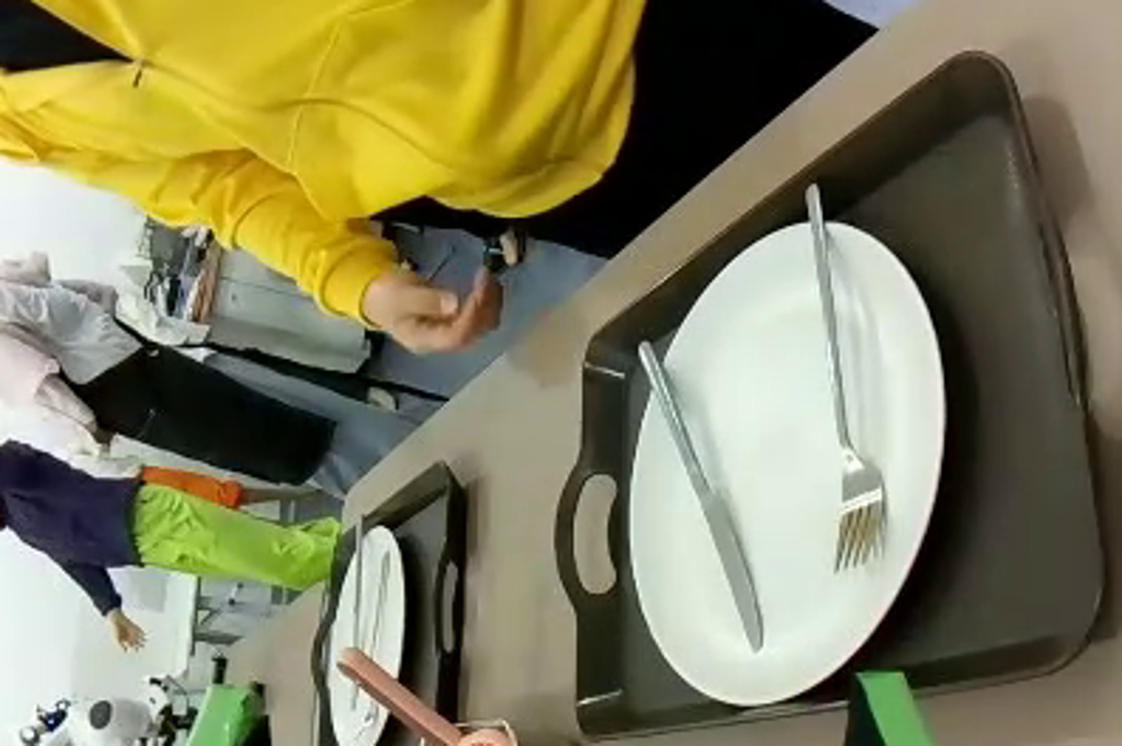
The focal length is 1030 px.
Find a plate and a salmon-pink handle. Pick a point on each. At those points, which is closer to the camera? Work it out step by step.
Plate: pixel (747, 357), depth ≈ 58.7 cm
Salmon-pink handle: pixel (357, 662), depth ≈ 71.2 cm
Depths: 58.7 < 71.2
Answer: plate
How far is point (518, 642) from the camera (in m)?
0.80
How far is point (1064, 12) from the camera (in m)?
0.42
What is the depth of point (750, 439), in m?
0.57
